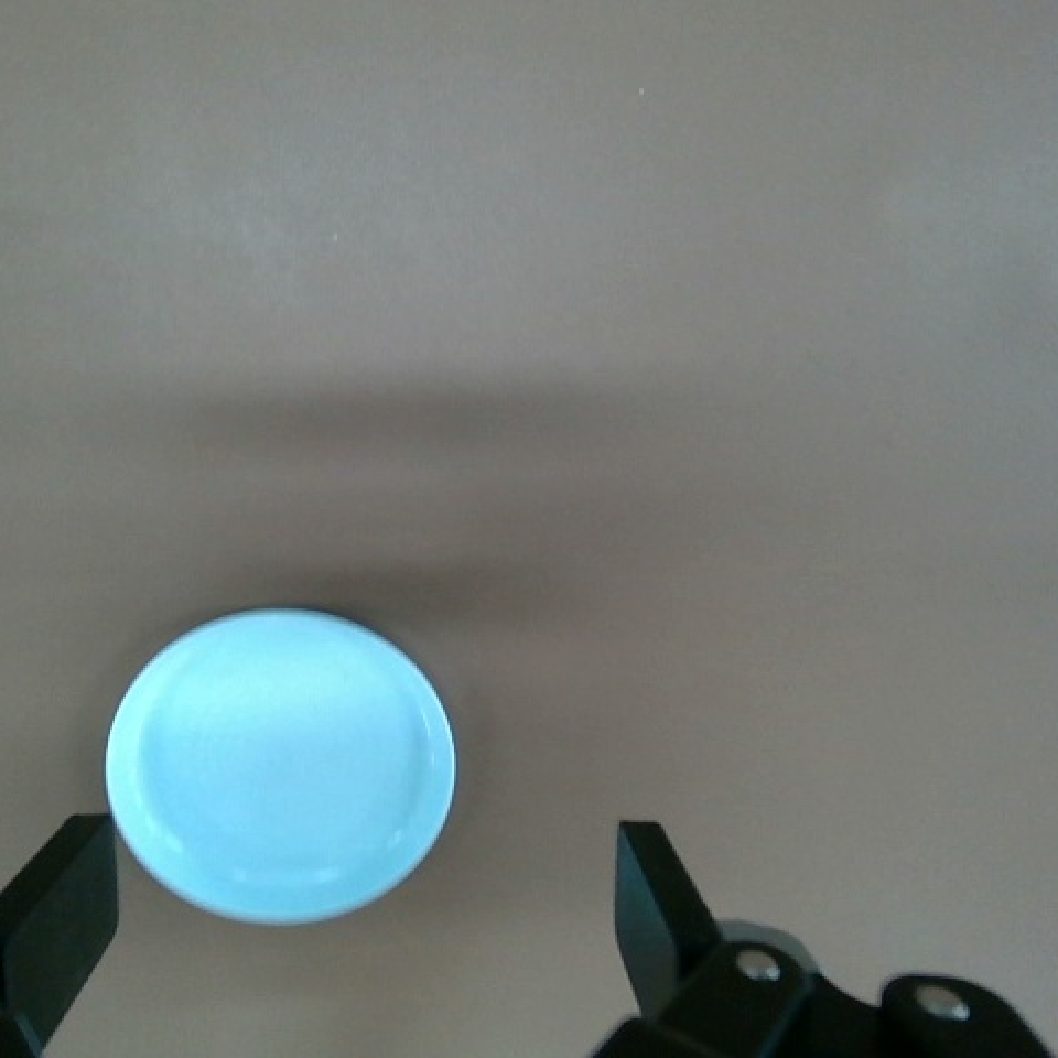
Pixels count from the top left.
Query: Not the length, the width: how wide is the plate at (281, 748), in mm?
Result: 189
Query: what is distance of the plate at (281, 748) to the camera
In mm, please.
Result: 471
